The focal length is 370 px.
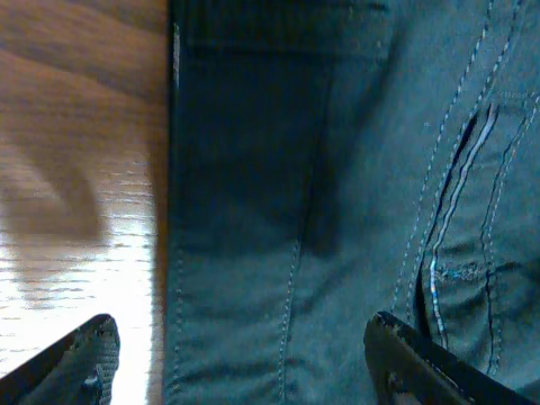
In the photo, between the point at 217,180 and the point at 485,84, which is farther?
the point at 485,84

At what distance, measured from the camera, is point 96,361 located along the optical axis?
0.267 feet

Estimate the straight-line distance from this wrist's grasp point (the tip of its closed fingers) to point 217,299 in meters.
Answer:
0.040

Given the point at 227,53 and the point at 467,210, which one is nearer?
the point at 227,53

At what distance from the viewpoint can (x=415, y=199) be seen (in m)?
0.155

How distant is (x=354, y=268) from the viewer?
0.153 meters

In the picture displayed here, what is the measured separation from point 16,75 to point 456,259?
183mm

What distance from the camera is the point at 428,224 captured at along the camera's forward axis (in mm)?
161

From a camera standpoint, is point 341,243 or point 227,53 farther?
point 341,243

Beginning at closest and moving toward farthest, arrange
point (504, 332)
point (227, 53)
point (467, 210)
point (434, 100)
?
point (227, 53) < point (434, 100) < point (467, 210) < point (504, 332)

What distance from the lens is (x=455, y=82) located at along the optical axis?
0.488ft

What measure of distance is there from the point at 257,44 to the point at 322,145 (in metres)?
0.041

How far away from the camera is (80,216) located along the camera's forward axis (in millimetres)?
108

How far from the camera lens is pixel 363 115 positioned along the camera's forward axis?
136mm

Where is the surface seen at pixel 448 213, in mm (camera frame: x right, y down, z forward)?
(77, 5, 164)

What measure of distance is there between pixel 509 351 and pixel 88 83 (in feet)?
0.764

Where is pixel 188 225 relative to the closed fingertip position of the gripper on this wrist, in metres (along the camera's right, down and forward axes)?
(-0.020, -0.026, 0.027)

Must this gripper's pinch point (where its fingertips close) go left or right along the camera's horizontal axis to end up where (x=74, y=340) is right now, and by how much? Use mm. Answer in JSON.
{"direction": "left", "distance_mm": 33}

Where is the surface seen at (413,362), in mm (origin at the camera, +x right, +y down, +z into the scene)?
(28, 32, 74)

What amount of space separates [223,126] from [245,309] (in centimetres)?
6.9

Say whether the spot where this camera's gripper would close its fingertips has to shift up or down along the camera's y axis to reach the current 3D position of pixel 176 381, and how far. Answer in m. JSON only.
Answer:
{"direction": "down", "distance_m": 0.034}

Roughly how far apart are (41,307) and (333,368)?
119 mm

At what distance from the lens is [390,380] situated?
0.280 ft

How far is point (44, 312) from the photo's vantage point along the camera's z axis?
0.364 ft

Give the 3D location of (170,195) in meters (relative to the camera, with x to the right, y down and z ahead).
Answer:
(-0.033, -0.002, 0.117)

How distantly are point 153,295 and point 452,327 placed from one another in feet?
0.474

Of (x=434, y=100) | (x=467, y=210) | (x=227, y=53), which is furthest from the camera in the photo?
(x=467, y=210)
